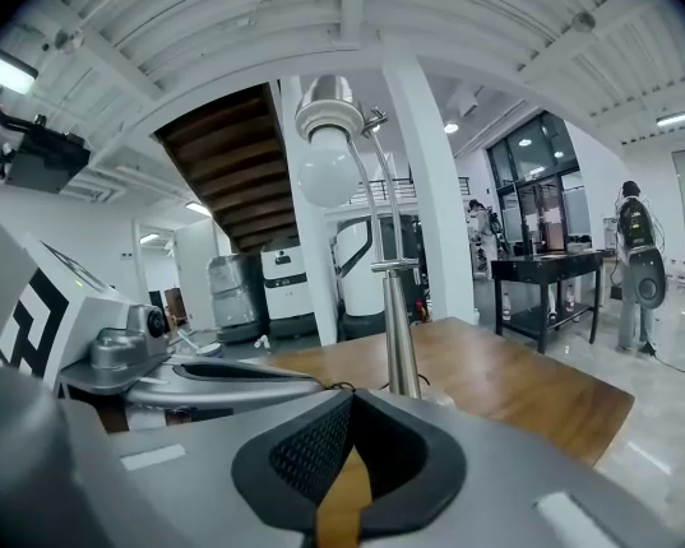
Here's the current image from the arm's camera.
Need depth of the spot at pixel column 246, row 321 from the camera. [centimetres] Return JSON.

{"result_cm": 205.3}

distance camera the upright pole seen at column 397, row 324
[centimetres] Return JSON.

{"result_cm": 21.0}

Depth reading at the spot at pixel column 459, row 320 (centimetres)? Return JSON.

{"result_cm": 59.0}

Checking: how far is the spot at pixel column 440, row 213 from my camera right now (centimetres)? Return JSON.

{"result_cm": 103.4}

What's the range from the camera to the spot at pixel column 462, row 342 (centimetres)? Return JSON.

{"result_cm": 44.4}

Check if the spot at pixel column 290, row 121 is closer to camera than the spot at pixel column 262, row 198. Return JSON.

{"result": true}

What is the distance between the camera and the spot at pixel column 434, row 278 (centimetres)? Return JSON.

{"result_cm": 118.4}

